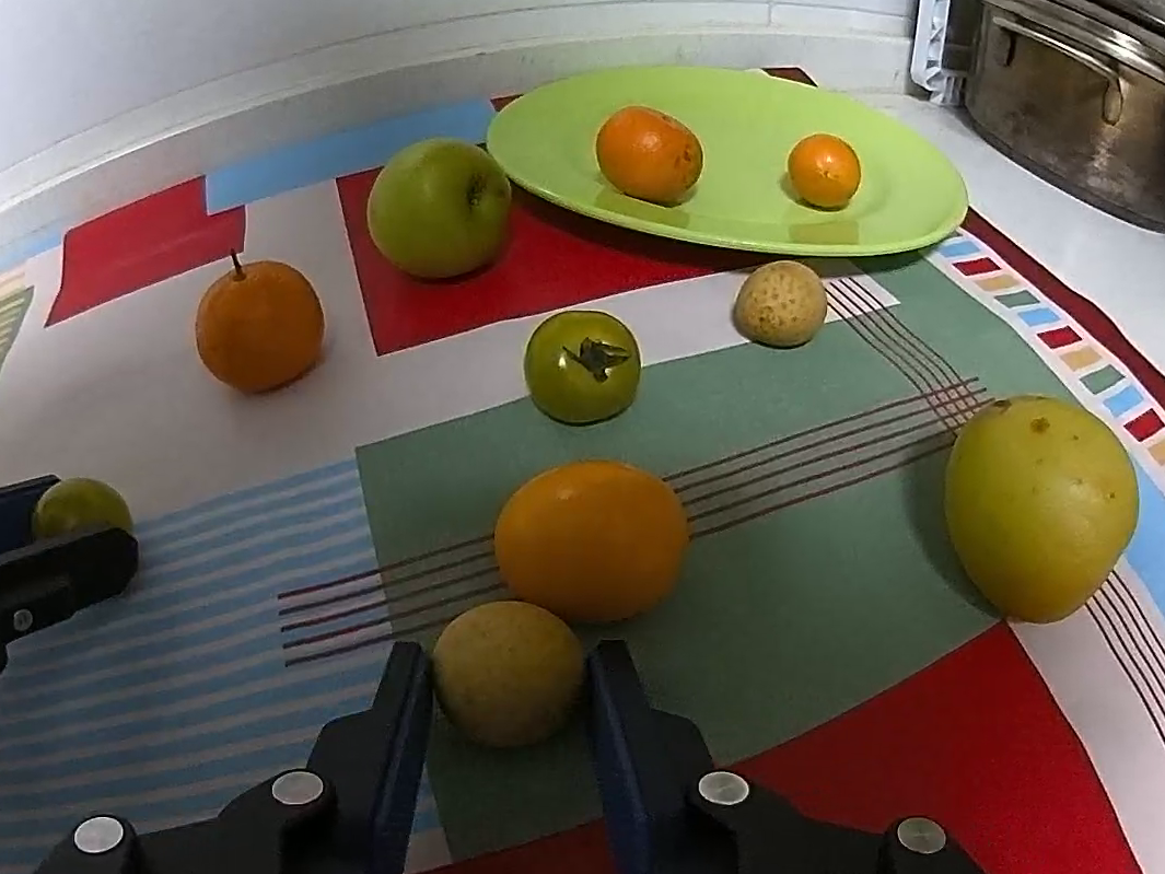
**Question:** Would `dist(the green apple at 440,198) < dist(the orange at 592,538)` evaluate to true, with dist measured from the camera?
**Answer:** no

**Question:** If the camera focused exactly on the green apple, would the orange at 592,538 be blurred because it lies behind the focus or in front of the focus?
**Answer:** in front of the focus

